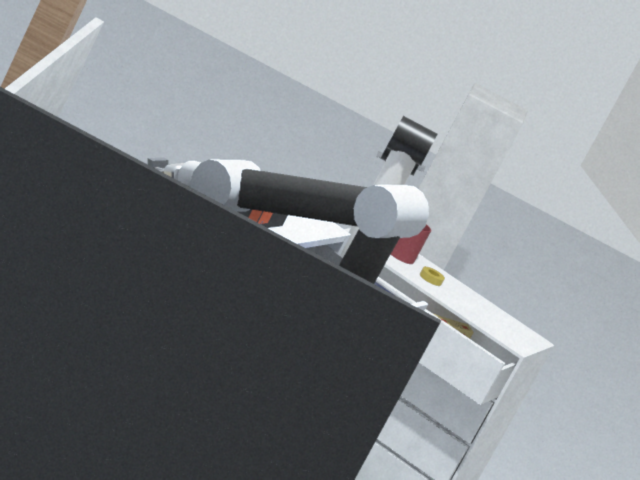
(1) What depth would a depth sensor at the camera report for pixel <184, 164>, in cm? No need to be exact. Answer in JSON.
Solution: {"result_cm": 490}
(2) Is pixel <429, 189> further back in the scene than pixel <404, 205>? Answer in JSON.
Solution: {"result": true}
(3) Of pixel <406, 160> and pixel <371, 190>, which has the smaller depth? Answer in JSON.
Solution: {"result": "pixel <371, 190>"}
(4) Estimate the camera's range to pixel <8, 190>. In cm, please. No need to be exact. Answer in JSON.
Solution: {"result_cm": 467}
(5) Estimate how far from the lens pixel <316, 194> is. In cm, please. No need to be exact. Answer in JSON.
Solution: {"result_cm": 471}
